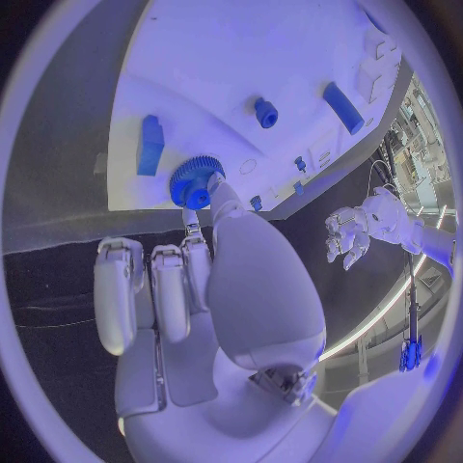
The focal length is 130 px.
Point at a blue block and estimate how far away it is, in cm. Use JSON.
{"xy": [149, 144], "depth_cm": 5.4}
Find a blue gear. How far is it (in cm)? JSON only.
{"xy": [197, 184], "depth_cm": 11.8}
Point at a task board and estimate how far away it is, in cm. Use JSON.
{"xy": [241, 87], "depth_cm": 5.9}
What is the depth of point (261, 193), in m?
0.245
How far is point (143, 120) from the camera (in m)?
0.060
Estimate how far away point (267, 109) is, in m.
0.064
